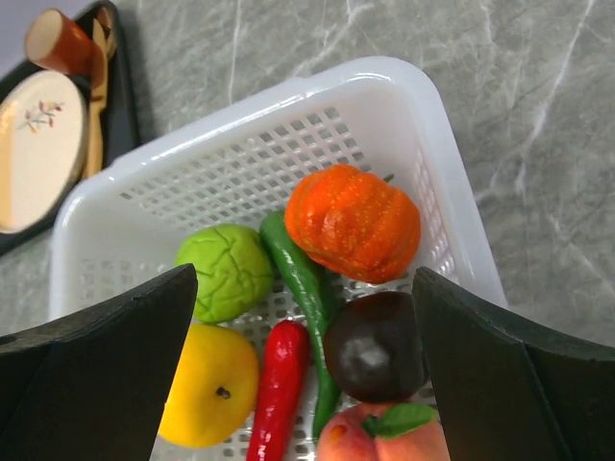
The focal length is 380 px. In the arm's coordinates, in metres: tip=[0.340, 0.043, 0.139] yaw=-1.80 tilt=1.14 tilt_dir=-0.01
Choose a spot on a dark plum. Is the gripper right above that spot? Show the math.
Dark plum: at (375, 347)
Spot straight below the gripper: (368, 287)
Error right in the image ~ 0.009 m
Error up in the image ~ -0.032 m
Image right, in the arm's axes = (cos(yaw), sin(yaw)) = (cos(-1.80), sin(-1.80)) = (-0.227, -0.974)
Image up, in the arm's axes = (-sin(yaw), cos(yaw)) = (0.974, -0.227)
Move = error right * image right + error up * image up = 0.009 * (-0.227, -0.974) + (-0.032) * (0.974, -0.227) = (-0.033, -0.002) m
Goal = tip + move = (0.340, 0.043) + (-0.033, -0.002) = (0.307, 0.041) m
Distance to move = sqrt((-0.033)**2 + (-0.002)**2) = 0.033 m
Lined up (within 0.02 m)? 0.033 >= 0.02, so no
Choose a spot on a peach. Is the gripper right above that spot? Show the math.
Peach: at (380, 442)
Spot straight below the gripper: (368, 287)
Error right in the image ~ 0.012 m
Error up in the image ~ -0.076 m
Image right, in the arm's axes = (cos(yaw), sin(yaw)) = (cos(-1.80), sin(-1.80)) = (-0.227, -0.974)
Image up, in the arm's axes = (-sin(yaw), cos(yaw)) = (0.974, -0.227)
Move = error right * image right + error up * image up = 0.012 * (-0.227, -0.974) + (-0.076) * (0.974, -0.227) = (-0.077, 0.006) m
Goal = tip + move = (0.340, 0.043) + (-0.077, 0.006) = (0.263, 0.049) m
Distance to move = sqrt((-0.077)**2 + 0.006**2) = 0.077 m
Lined up (within 0.02 m)? 0.077 >= 0.02, so no
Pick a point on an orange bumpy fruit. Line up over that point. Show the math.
Orange bumpy fruit: at (355, 221)
Spot straight below the gripper: (368, 287)
Error right in the image ~ 0.006 m (measured parallel to the ground, though from here the point appears left of the landing spot)
Error up in the image ~ 0.032 m
Image right, in the arm's axes = (cos(yaw), sin(yaw)) = (cos(-1.80), sin(-1.80)) = (-0.227, -0.974)
Image up, in the arm's axes = (-sin(yaw), cos(yaw)) = (0.974, -0.227)
Move = error right * image right + error up * image up = 0.006 * (-0.227, -0.974) + 0.032 * (0.974, -0.227) = (0.030, -0.013) m
Goal = tip + move = (0.340, 0.043) + (0.030, -0.013) = (0.370, 0.030) m
Distance to move = sqrt(0.030**2 + (-0.013)**2) = 0.033 m
Lined up before moving (within 0.02 m)? 0.033 >= 0.02, so no
